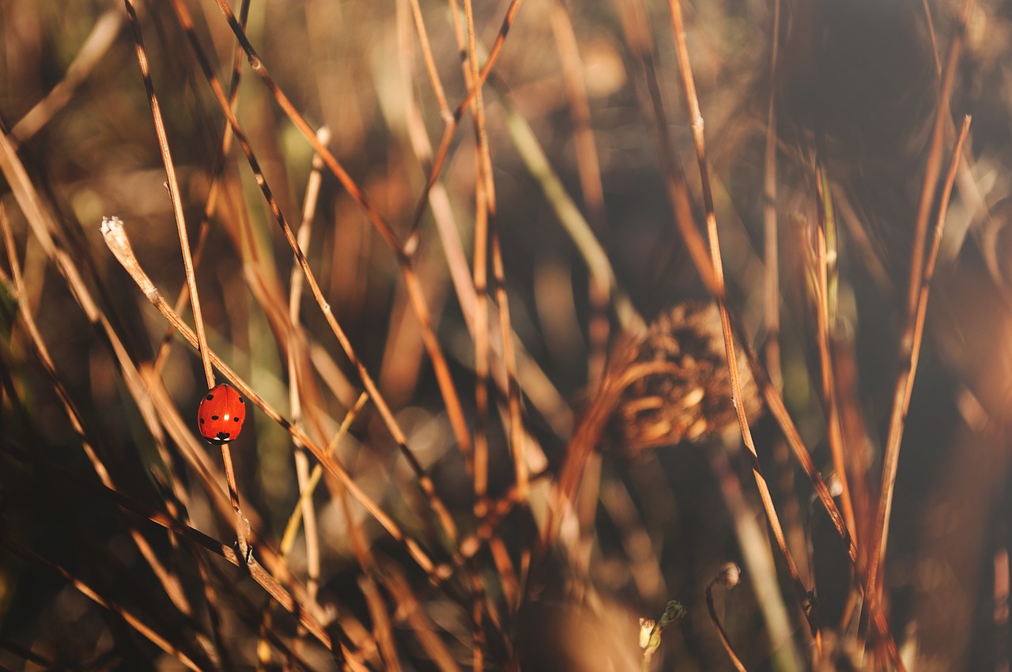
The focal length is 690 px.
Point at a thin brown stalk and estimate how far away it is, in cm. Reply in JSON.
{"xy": [296, 378], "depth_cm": 9.2}
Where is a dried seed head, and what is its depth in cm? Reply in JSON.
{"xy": [678, 385], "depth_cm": 10.1}
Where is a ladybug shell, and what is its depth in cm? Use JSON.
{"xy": [220, 414], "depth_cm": 7.8}
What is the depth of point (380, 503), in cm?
13.1
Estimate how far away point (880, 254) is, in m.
0.114
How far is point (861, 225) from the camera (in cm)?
11.3
